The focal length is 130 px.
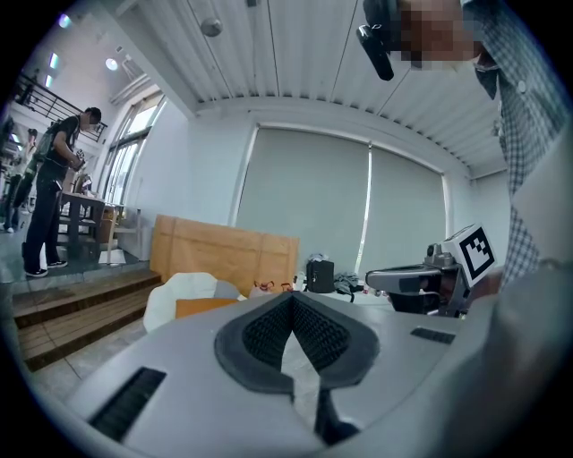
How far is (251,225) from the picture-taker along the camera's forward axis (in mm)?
1712

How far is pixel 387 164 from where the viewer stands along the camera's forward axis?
1694 millimetres

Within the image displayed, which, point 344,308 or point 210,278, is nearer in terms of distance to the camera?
point 344,308

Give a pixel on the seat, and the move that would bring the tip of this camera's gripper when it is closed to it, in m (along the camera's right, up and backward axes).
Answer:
[178, 290], offset (-0.892, -0.460, -0.743)

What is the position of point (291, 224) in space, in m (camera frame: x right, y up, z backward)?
(0.037, 0.034, -1.705)

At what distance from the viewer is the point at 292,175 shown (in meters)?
1.72

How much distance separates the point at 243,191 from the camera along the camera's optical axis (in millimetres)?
1730

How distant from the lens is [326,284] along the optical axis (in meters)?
1.51

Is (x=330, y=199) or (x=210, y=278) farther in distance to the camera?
(x=330, y=199)

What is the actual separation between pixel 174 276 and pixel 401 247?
2.77 m

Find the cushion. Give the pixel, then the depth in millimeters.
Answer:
(204, 306), 845 millimeters

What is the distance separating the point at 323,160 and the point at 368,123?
872mm

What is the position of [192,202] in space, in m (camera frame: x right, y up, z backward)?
(-1.248, 0.317, -1.542)

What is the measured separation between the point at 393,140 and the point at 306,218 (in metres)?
1.83

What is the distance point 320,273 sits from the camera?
1546mm

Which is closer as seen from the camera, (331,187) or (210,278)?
(210,278)

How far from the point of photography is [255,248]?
1.46 m

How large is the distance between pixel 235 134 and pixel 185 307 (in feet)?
6.66

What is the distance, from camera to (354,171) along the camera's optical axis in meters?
1.71
